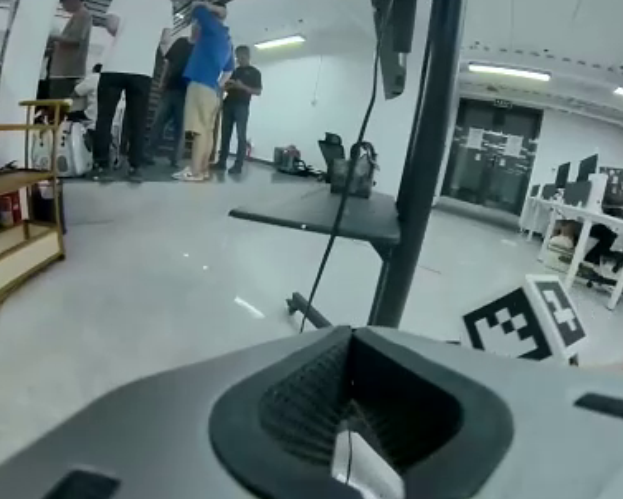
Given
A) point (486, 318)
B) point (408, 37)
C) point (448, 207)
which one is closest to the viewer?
point (486, 318)

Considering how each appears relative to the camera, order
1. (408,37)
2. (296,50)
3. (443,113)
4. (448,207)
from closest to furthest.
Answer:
(443,113), (408,37), (296,50), (448,207)

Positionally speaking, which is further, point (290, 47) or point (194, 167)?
point (290, 47)

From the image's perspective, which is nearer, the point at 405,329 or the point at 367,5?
the point at 405,329

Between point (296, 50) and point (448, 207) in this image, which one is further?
point (448, 207)

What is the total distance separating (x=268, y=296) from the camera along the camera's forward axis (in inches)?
49.66

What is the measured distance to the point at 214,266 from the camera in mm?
1438

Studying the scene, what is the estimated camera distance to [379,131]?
3169 mm

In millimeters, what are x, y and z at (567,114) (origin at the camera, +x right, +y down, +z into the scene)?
(4576, -2285, 2637)

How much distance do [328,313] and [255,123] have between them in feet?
15.379

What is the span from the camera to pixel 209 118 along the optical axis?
201.2 cm

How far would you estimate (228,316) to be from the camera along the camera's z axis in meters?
1.074

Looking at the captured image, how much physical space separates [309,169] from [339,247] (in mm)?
2433

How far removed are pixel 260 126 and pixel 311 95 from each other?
52.90 inches

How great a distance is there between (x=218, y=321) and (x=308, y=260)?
818 millimetres

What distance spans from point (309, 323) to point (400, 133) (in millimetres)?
2959

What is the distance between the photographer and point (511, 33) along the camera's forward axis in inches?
72.40

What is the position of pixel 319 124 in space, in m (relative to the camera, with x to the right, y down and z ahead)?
(0.097, -2.061, 3.798)

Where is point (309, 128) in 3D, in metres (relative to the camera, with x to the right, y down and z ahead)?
(-0.070, -2.065, 3.939)

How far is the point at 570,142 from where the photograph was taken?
2.745 meters

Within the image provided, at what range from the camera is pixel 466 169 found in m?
4.136

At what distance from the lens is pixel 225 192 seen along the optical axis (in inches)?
92.65

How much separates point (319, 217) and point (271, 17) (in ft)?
15.521
